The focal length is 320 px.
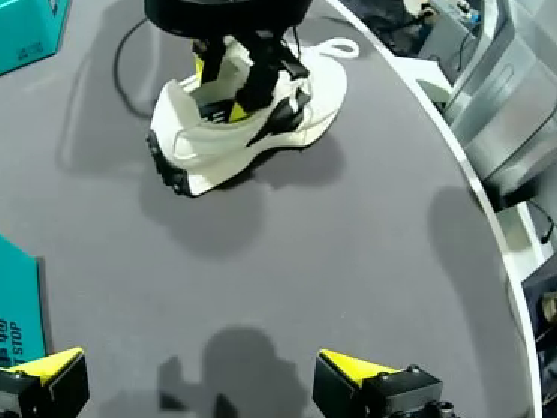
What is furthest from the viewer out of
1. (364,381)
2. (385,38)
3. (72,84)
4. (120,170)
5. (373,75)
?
(385,38)

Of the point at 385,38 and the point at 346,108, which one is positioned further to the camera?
the point at 385,38

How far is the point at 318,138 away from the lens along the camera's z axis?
1.362ft

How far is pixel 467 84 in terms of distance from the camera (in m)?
0.727

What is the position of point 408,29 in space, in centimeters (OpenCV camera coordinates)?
(116.3, -151.9, 222.1)

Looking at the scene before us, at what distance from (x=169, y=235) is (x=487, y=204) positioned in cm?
49.1

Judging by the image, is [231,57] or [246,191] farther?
[246,191]

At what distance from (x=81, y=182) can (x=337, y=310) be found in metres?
0.324

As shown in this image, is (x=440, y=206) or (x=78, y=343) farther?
(x=440, y=206)

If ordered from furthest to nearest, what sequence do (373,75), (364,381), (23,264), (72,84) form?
(373,75) → (72,84) → (23,264) → (364,381)

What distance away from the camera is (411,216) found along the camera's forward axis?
1.288 ft

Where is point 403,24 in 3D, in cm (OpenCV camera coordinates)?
(113.5, -156.7, 223.1)

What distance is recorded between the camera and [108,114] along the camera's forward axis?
1.219ft

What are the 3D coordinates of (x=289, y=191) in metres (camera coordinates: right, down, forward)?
(0.013, -0.021, 0.368)

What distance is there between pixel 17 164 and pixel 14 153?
0.076 feet

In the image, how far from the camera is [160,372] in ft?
0.820

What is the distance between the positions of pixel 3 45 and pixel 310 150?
1.779 feet

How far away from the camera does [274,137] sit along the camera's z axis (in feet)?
1.157

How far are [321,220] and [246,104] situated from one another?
15.5cm

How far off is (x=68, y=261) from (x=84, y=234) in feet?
0.115

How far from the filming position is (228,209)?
13.44 inches

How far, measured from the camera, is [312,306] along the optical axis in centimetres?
31.2

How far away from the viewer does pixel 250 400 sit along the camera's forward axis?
0.256 metres
